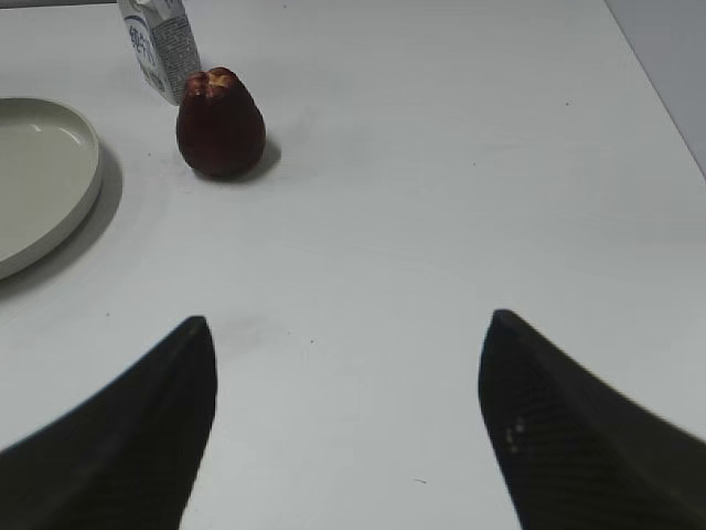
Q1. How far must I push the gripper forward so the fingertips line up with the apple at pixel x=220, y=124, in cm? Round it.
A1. 34

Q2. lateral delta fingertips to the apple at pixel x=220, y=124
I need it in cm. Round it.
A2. 10 left

